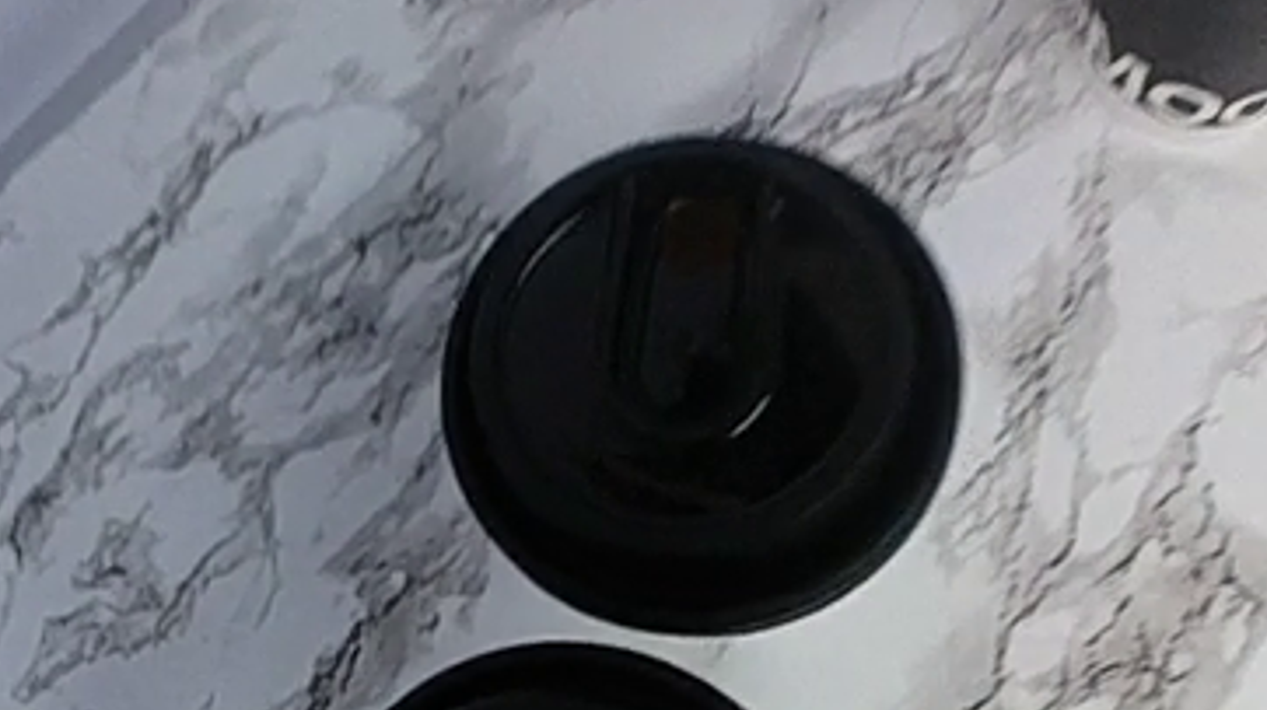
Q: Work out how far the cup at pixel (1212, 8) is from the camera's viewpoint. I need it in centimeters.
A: Maybe 24 centimeters.
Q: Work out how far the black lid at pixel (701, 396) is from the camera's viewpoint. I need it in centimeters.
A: Maybe 18 centimeters.
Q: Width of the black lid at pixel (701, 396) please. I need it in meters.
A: 0.09 meters, roughly.
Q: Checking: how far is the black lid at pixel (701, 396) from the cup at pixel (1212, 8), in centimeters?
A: Roughly 17 centimeters in a straight line.
